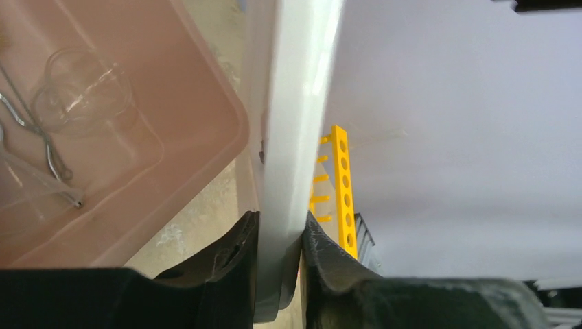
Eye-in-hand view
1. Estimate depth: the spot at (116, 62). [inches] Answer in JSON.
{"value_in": 11.8}
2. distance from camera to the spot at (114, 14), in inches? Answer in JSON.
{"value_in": 10.5}
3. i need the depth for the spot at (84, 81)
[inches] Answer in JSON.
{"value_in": 11.2}
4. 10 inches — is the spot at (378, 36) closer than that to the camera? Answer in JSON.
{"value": false}
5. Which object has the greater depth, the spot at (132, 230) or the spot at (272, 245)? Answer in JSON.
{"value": "spot at (132, 230)"}
